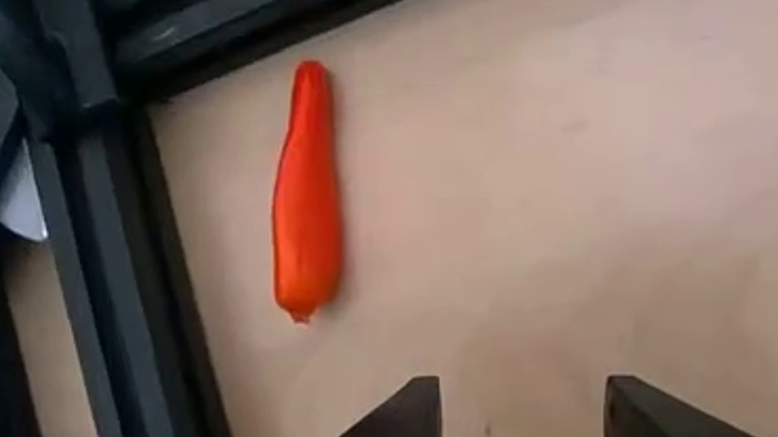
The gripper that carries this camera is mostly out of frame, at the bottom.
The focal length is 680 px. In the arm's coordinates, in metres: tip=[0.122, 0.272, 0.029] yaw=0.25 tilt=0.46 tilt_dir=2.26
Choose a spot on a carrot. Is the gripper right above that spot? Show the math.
Carrot: at (310, 223)
Spot straight below the gripper: (545, 401)
Gap right in the picture ~ -0.049 m
Gap up in the picture ~ 0.038 m
Picture right, in the arm's axes = (cos(yaw), sin(yaw)) = (cos(0.25), sin(0.25)) = (0.969, 0.247)
Picture up, in the arm's axes = (-sin(yaw), cos(yaw)) = (-0.247, 0.969)
Move = gap right * picture right + gap up * picture up = -0.049 * (0.969, 0.247) + 0.038 * (-0.247, 0.969) = (-0.057, 0.025) m
Goal = tip + move = (0.122, 0.272) + (-0.057, 0.025) = (0.065, 0.297) m
Distance to move = sqrt((-0.057)**2 + 0.025**2) = 0.062 m
Lined up (within 0.02 m)? 0.062 >= 0.02, so no
